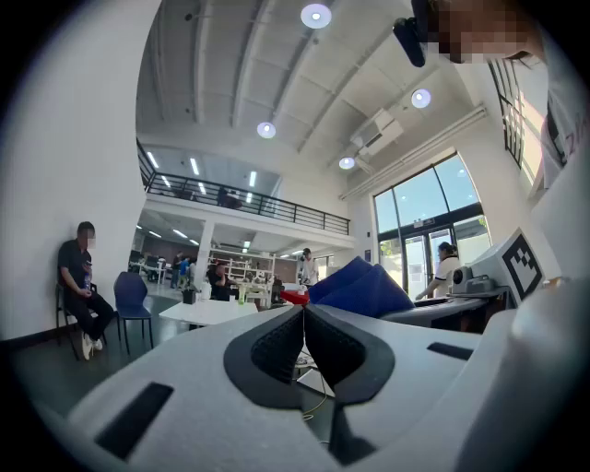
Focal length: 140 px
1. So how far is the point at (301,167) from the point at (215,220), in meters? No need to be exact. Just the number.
4.10
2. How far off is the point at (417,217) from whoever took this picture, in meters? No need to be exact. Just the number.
3.66
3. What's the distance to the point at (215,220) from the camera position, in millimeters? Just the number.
3698
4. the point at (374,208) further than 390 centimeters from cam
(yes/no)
yes
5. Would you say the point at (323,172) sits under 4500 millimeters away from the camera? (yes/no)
no
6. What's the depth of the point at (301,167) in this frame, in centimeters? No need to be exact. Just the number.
568
